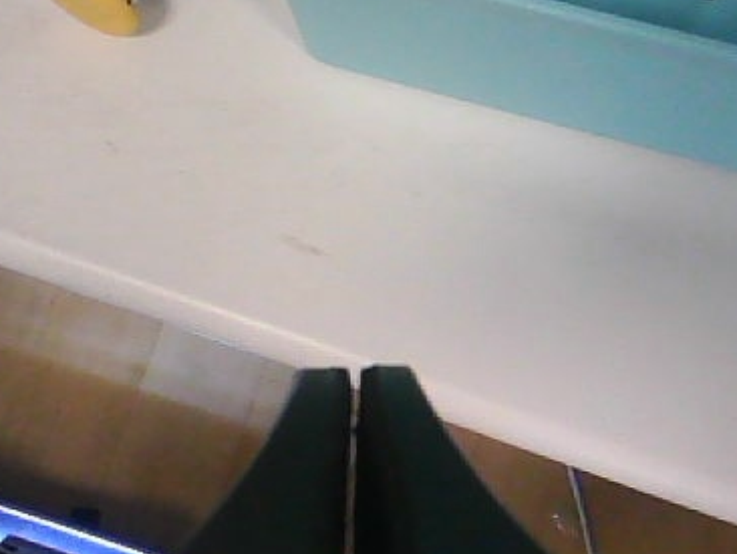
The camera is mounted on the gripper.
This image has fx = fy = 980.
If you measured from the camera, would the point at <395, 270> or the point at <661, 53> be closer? point at <661, 53>
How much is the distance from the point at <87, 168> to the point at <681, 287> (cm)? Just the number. 20.9
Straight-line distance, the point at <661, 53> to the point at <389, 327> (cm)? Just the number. 13.0
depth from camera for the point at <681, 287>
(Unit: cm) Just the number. 33.7
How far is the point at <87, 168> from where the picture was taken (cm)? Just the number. 34.5
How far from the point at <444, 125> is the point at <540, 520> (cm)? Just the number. 84.8
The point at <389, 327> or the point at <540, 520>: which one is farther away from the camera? point at <540, 520>
